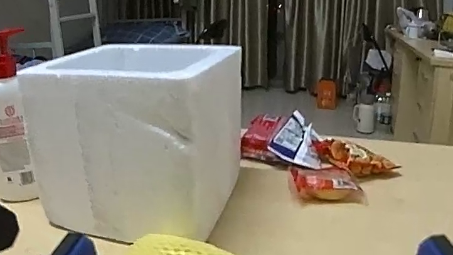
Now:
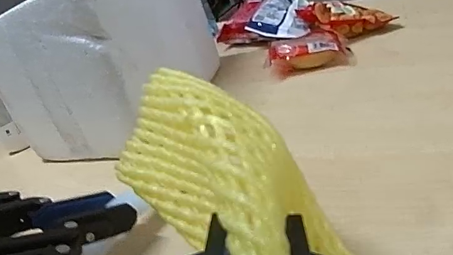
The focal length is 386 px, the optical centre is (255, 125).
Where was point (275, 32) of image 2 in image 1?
[293, 158]
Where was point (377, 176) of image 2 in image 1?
out of view
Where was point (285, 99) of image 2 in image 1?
[311, 228]
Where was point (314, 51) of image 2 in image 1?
[338, 187]
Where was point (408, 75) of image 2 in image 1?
[413, 221]
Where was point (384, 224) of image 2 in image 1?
out of view
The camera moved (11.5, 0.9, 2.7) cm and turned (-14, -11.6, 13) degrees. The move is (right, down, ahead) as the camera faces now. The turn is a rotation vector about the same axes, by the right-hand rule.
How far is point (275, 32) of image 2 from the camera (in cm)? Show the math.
In image 1: (293, 158)
Lens distortion: small
Without the rotation = (293, 158) rotated by (14, 11.6, -13) degrees = (371, 44)
Shift in x = 371 - 275 = 96 px
Pixels from centre = 371 - 255 = 116 px
Depth = (focal length · move right - pixels from centre · move ahead) / shift = (386 · 11.5 - 116 · 2.7) / 96 = (4439 - 313.2) / 96 = 4125.8 / 96 = 43.0 cm
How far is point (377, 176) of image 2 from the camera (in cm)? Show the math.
In image 1: out of view, so can't triangulate
Depth ≈ 22.5 cm
